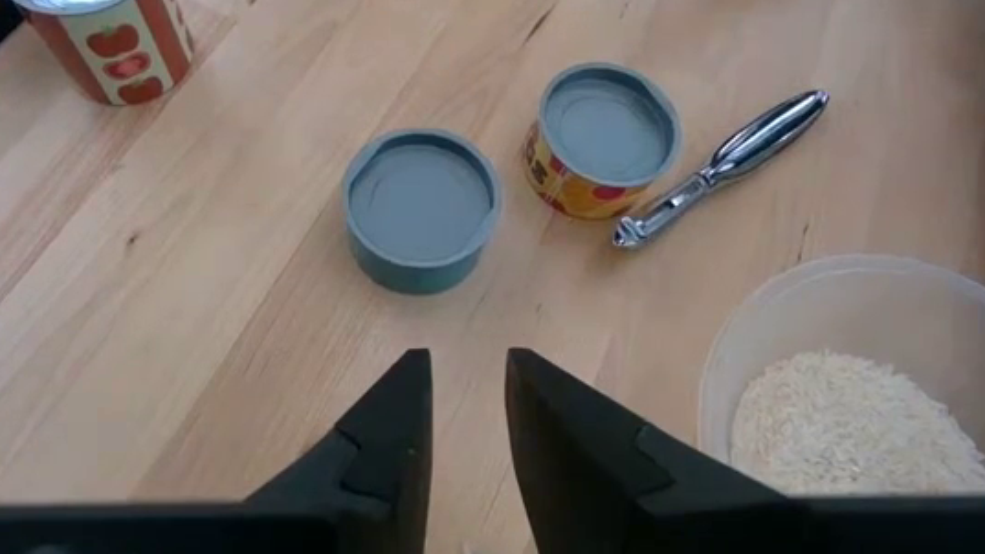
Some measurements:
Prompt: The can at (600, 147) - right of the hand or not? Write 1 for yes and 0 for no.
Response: 1

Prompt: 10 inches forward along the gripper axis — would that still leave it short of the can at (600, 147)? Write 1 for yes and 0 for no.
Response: 0

